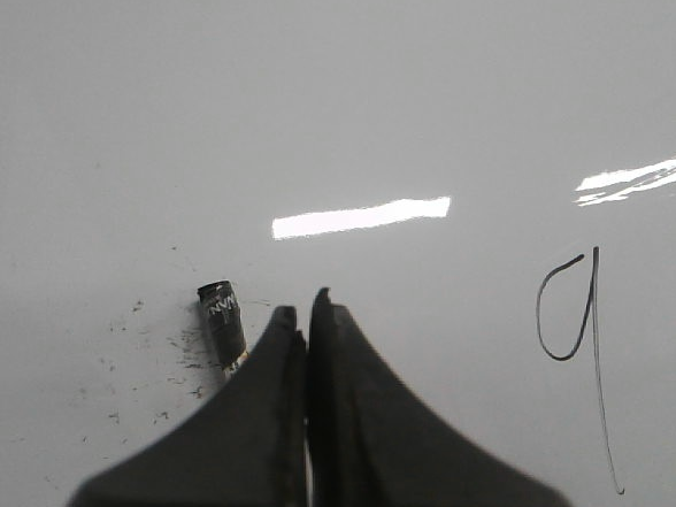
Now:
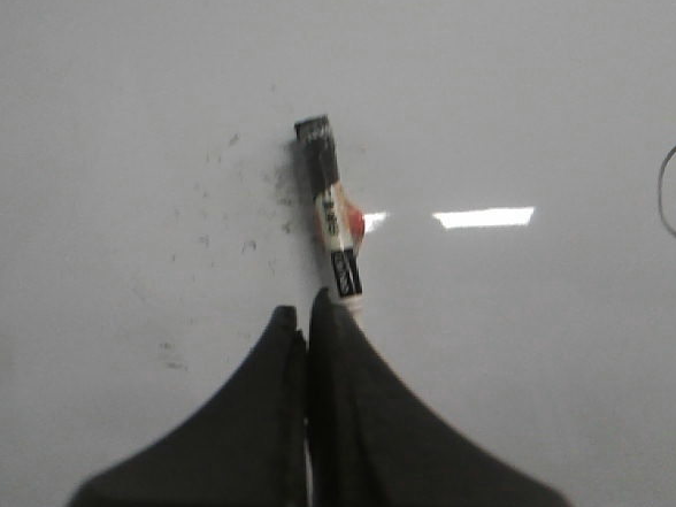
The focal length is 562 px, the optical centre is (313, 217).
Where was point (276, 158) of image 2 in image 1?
[182, 320]
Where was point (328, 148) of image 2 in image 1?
[231, 317]
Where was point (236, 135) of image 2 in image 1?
[139, 301]
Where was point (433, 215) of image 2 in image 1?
hidden
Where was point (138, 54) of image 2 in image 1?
[31, 228]
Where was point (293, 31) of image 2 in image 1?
[191, 193]
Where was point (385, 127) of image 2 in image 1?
[287, 278]
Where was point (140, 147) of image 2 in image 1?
[40, 323]
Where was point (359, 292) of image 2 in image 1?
hidden
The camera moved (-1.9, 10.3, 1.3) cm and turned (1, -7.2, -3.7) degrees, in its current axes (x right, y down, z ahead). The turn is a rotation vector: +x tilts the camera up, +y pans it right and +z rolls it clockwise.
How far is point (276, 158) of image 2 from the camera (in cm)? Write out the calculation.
In image 1: (182, 320)
Lens distortion: small
Without the rotation = (182, 320) rotated by (-1, 7.2, 3.7) degrees = (248, 322)
Parallax in y = 322 - 158 = 164 px
Pixels from centre = 322 - 217 = 105 px
Depth = (focal length · move down - pixels from centre · move ahead) / parallax = (562 · 10.3 - 105 · 1.3) / 164 = (5788.6 - 136.5) / 164 = 5652.1 / 164 = 34.5 cm
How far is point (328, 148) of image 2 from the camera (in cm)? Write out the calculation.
In image 1: (231, 317)
Lens distortion: small
Without the rotation = (231, 317) rotated by (-1, 7.2, 3.7) degrees = (295, 323)
Parallax in y = 323 - 148 = 175 px
Pixels from centre = 323 - 217 = 106 px
Depth = (focal length · move down - pixels from centre · move ahead) / parallax = (562 · 10.3 - 106 · 1.3) / 175 = (5788.6 - 137.8) / 175 = 5650.8 / 175 = 32.3 cm
